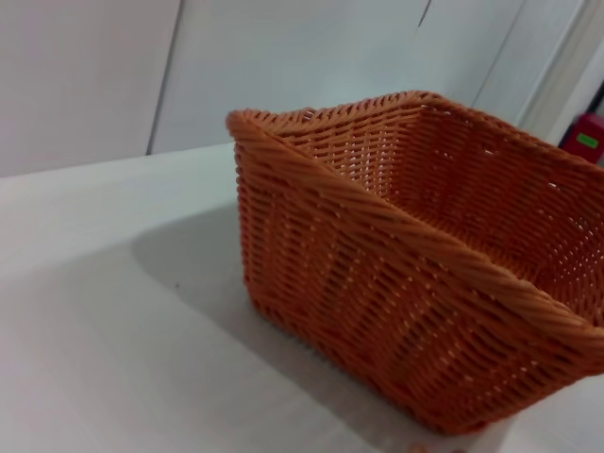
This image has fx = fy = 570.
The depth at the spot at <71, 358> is 23 cm.
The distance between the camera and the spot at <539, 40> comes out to 94 cm.
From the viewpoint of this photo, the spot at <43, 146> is 33 cm away.
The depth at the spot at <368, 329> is 24 cm.
